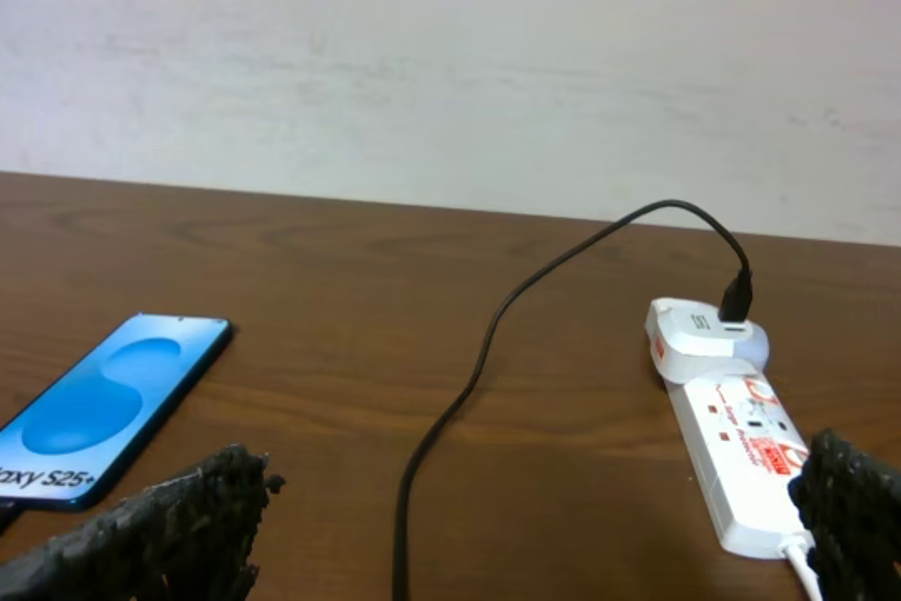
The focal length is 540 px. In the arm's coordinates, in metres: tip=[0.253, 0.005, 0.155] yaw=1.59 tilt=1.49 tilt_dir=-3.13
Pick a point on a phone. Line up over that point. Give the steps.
Phone: pixel (65, 448)
Spot straight below the gripper: below the picture
Offset right in the picture ≈ -0.229 m
Offset up in the picture ≈ 0.138 m
Picture right, in the arm's axes = (cos(yaw), sin(yaw)) = (cos(1.59), sin(1.59)) = (-0.019, 1.000)
Picture up, in the arm's axes = (-sin(yaw), cos(yaw)) = (-1.000, -0.019)
Move = offset right * picture right + offset up * picture up = -0.229 * (-0.019, 1.000) + 0.138 * (-1.000, -0.019) = (-0.134, -0.232) m
Target = tip + move = (0.253, 0.005) + (-0.134, -0.232) = (0.119, -0.227) m
Length of the move = sqrt((-0.134)^2 + (-0.232)^2) = 0.268 m
Lined up before the move (within 0.02 m)? 0.268 >= 0.02, so no
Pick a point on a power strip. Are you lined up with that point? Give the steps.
Power strip: pixel (708, 353)
Spot straight below the gripper: below the picture
Offset right in the picture ≈ 0.122 m
Offset up in the picture ≈ 0.209 m
Picture right, in the arm's axes = (cos(yaw), sin(yaw)) = (cos(1.59), sin(1.59)) = (-0.019, 1.000)
Picture up, in the arm's axes = (-sin(yaw), cos(yaw)) = (-1.000, -0.019)
Move = offset right * picture right + offset up * picture up = 0.122 * (-0.019, 1.000) + 0.209 * (-1.000, -0.019) = (-0.211, 0.118) m
Target = tip + move = (0.253, 0.005) + (-0.211, 0.118) = (0.042, 0.123) m
Length of the move = sqrt((-0.211)^2 + 0.118^2) = 0.242 m
Lined up (within 0.02 m)? 0.242 >= 0.02, so no
